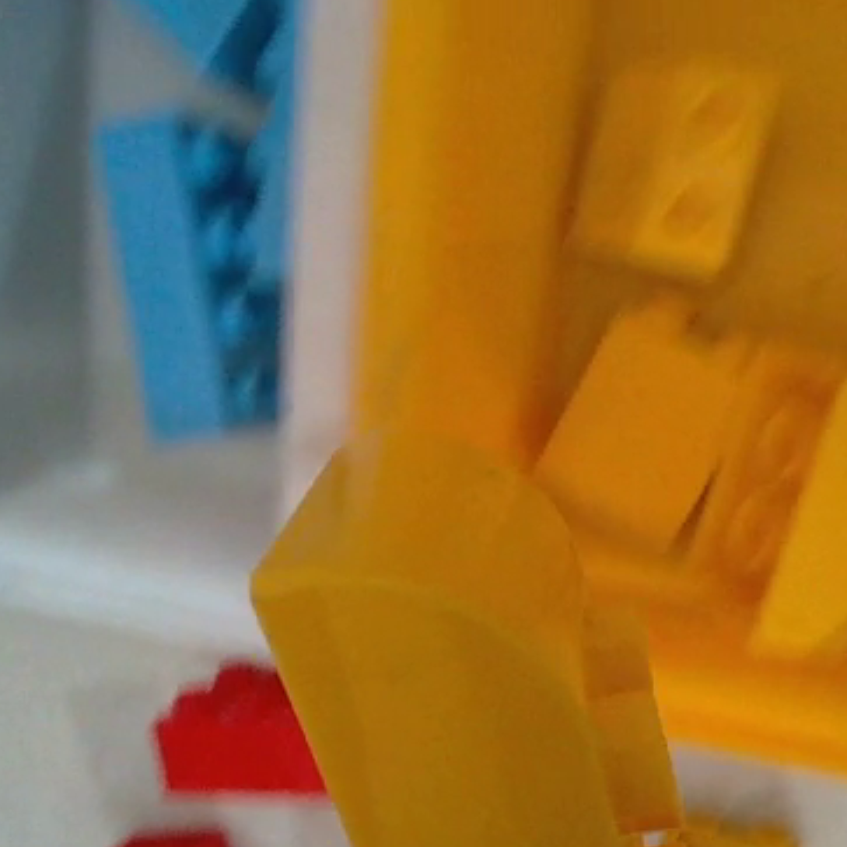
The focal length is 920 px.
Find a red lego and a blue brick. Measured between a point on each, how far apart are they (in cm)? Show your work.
Red lego: at (232, 738), depth ≈ 20.5 cm
Blue brick: at (178, 178), depth ≈ 17.7 cm
Offset in the image plane ≈ 11.5 cm
Depth offset = 20.5 - 17.7 = 2.8 cm
Distance = √(offset in the image plane² + depth offset²) = √(11.5² + 2.8²) = 11.8 cm
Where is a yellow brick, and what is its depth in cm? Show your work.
Pixel: (682, 131)
Edge pixels: (643, 267), (701, 63)
Size in pixels = √((701 - 643)² + (267 - 63)²) = 212 px
Physical size ≈ 3.6 cm
Depth = focal length · physical size / size in pixels = 920 · 3.6 / 212 = 15.6 cm
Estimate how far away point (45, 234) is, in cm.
21.3
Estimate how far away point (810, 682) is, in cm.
15.7
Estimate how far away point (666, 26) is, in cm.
16.8
